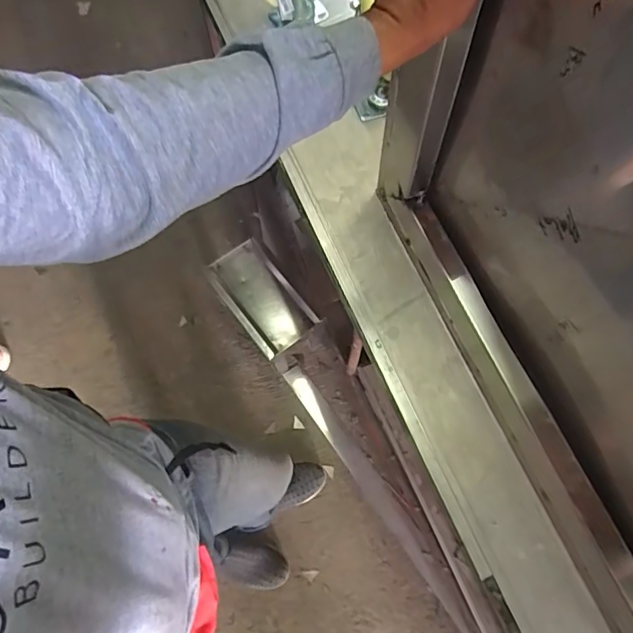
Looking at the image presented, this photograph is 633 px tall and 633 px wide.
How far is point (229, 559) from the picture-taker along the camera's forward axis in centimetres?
116.6

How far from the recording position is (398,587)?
1.178 meters

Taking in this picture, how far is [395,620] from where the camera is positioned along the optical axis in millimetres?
1155

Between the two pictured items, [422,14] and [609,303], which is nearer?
[422,14]

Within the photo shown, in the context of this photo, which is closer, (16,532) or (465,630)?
(16,532)

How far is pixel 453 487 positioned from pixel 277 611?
0.818 metres

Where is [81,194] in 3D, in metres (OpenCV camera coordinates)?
(-0.135, -0.070, 0.279)

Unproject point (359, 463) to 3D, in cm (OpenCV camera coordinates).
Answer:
(11.7, 39.4, 130.1)

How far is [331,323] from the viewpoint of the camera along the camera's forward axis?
139.3cm

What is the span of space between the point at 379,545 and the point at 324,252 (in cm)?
85.9

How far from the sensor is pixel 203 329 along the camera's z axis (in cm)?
143.6

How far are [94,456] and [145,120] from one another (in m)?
0.219

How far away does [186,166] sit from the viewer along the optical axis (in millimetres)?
330

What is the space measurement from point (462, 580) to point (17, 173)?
4.122ft

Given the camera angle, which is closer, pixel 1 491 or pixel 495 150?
pixel 1 491

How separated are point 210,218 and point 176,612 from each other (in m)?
1.260

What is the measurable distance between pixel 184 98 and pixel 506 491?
52.0 centimetres

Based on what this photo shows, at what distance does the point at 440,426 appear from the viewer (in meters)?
0.601

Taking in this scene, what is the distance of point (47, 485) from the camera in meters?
0.253

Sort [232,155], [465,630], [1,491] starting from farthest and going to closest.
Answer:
[465,630], [232,155], [1,491]

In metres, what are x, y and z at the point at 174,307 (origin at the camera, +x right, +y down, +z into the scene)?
(-0.424, -0.027, 1.453)

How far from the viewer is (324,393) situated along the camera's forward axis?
136.9cm

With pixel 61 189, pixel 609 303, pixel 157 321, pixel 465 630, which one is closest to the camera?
pixel 61 189
